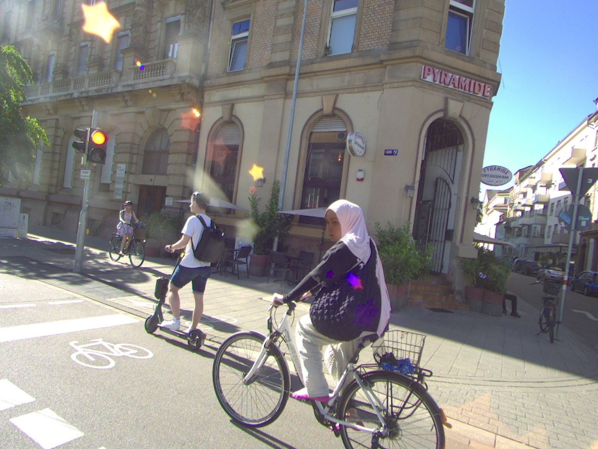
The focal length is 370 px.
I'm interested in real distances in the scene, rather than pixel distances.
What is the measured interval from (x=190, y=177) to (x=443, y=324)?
10.3 meters

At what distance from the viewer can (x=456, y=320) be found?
8527 mm

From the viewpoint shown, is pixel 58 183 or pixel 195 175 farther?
pixel 58 183

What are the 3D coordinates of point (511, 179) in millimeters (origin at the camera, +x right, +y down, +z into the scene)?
(6544, -1343, 11557)

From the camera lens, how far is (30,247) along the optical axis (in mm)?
11453

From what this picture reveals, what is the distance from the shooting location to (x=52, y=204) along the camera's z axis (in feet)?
63.0

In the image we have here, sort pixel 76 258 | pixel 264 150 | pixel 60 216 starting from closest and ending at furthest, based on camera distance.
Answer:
1. pixel 76 258
2. pixel 264 150
3. pixel 60 216

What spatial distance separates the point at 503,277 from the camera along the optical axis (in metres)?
9.80

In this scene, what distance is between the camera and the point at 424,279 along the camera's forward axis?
9.38 metres

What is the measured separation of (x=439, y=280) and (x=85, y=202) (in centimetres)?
1596

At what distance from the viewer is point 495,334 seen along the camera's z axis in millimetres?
7663

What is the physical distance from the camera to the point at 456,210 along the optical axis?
10634 millimetres

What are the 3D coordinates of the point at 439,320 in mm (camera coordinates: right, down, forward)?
(3136, 2055, 8282)

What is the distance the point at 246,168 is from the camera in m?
12.7

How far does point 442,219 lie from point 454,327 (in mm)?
4209

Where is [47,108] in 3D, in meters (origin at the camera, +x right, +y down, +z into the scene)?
(-13.15, -5.83, 19.12)

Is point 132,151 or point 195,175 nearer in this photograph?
point 195,175

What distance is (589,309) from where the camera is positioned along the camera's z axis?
50.3 feet

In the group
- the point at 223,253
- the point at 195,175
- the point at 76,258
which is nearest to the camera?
the point at 223,253

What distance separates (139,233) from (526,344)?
31.0ft

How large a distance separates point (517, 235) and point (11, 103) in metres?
64.7

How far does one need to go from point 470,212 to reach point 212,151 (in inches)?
353

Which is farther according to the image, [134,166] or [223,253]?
[134,166]
